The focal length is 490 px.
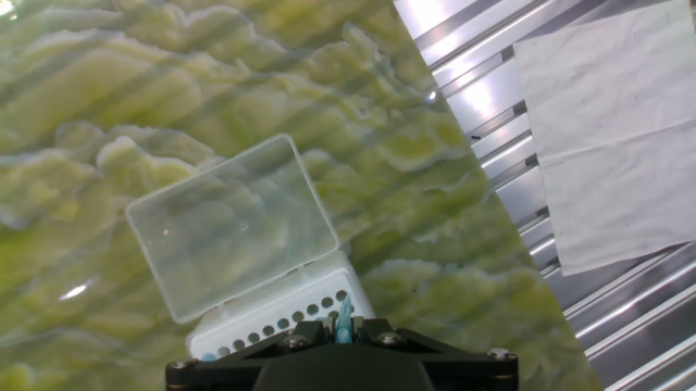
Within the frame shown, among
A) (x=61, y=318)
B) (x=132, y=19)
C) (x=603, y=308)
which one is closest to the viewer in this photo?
(x=132, y=19)

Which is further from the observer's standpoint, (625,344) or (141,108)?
(625,344)

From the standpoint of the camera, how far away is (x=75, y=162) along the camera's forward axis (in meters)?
0.351

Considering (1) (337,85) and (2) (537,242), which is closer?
(1) (337,85)

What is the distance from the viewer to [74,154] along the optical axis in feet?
1.150

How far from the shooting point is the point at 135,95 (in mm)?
348

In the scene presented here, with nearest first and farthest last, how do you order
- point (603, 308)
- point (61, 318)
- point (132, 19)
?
1. point (132, 19)
2. point (61, 318)
3. point (603, 308)

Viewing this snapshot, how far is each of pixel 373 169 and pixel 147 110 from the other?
6.58 inches

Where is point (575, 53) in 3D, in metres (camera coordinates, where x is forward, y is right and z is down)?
(0.364, 0.166, -0.101)

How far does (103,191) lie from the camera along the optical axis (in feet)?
1.165

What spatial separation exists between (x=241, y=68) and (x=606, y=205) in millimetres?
293

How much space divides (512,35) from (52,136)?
0.337 metres

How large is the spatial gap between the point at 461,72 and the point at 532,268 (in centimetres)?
16.1

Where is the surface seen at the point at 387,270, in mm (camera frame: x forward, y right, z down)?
(375, 28, 61)

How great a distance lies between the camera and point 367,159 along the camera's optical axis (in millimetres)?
363

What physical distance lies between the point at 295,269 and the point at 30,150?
205mm

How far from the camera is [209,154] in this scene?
35.6 centimetres

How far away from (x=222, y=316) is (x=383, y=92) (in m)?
0.195

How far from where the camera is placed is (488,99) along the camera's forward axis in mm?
364

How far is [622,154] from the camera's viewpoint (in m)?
0.376

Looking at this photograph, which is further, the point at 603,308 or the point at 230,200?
the point at 603,308

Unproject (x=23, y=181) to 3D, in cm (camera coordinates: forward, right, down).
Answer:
(35.1, -23.3, -0.6)

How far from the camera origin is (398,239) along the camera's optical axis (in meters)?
0.373
